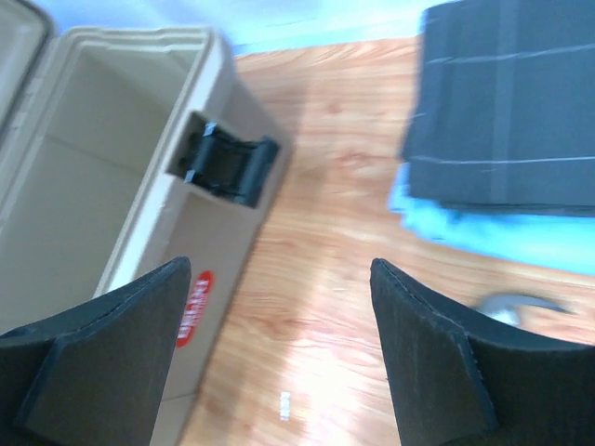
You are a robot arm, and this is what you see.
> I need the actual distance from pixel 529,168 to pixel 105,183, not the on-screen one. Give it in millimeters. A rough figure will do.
445 mm.
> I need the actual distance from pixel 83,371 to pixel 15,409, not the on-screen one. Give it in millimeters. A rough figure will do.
16 mm.
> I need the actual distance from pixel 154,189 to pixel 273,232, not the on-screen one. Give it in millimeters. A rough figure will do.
172 mm.
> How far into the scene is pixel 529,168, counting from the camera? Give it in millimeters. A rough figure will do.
265 mm.
